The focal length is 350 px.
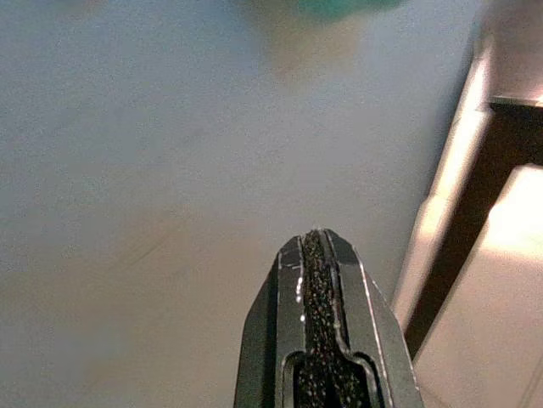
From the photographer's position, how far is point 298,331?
7.0cm

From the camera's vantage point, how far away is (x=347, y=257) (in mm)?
83

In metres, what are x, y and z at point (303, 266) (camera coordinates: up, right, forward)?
(-0.015, 0.008, 0.084)

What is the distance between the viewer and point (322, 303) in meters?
0.073

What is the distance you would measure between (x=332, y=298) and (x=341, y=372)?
0.048 feet

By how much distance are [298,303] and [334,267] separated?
0.040 ft

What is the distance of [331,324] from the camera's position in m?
0.069

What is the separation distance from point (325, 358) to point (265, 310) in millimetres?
17

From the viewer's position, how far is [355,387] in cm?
6.2

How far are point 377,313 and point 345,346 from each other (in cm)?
1.1

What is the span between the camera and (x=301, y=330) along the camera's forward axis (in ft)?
0.229

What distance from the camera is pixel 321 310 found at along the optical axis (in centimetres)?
7.2

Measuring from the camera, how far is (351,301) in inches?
2.83

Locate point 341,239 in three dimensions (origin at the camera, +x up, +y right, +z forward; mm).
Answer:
(-9, 19, 94)

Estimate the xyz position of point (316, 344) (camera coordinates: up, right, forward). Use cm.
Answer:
(-2.7, 0.9, 6.8)

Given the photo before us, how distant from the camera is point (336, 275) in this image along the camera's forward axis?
7.7 cm
